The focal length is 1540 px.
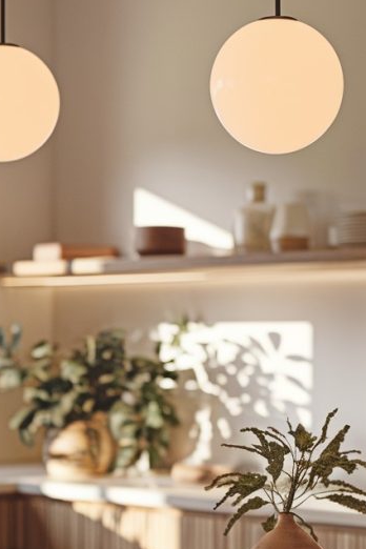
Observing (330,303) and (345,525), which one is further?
(330,303)

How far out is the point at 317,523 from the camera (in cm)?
433

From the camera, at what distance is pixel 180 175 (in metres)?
5.57

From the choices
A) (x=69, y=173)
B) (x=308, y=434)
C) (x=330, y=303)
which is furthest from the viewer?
(x=69, y=173)

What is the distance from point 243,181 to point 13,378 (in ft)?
3.63

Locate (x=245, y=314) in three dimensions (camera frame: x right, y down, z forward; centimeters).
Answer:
(22, 14, 536)

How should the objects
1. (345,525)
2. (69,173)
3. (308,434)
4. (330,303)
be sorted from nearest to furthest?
(308,434) → (345,525) → (330,303) → (69,173)

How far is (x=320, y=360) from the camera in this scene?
5.09 m

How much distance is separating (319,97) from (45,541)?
272 cm

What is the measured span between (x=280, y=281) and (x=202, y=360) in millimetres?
462

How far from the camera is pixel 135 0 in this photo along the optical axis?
5804 mm

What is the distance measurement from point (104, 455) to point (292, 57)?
2.76 metres

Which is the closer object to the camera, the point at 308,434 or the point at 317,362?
the point at 308,434

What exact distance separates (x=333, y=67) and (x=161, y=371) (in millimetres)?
2581

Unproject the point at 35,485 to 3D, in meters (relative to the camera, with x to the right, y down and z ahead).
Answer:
(-0.49, 0.70, 5.15)

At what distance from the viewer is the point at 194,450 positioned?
18.0ft

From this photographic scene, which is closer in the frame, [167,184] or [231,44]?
[231,44]

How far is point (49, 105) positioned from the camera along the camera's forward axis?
3311 millimetres

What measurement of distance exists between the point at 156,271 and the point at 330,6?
1062 mm

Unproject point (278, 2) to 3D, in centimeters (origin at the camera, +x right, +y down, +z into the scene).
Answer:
(19, -53, 300)

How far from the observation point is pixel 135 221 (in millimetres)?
5769

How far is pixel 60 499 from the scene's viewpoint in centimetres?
512

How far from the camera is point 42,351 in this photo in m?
5.65
